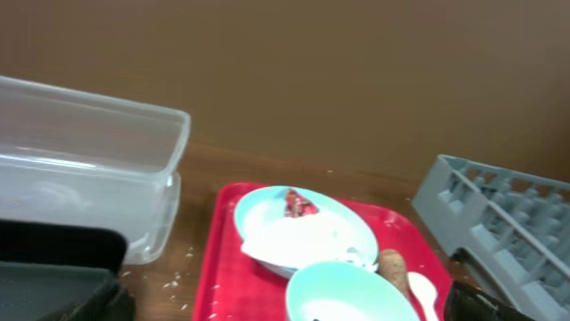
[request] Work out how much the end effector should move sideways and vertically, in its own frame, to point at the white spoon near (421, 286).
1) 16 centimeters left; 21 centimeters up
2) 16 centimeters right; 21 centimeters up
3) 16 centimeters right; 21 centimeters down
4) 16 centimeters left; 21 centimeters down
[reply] 3
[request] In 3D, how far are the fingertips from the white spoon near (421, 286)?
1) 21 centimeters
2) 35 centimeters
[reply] 2
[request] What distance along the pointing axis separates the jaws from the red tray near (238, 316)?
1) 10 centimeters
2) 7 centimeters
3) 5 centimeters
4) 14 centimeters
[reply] 4
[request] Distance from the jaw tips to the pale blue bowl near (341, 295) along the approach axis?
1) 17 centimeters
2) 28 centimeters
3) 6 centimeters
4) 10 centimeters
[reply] 1
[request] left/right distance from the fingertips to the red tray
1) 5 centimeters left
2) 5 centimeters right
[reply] 1
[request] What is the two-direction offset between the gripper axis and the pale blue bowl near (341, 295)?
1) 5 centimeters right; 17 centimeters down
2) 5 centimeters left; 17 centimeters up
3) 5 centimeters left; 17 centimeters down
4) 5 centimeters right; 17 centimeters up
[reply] 1
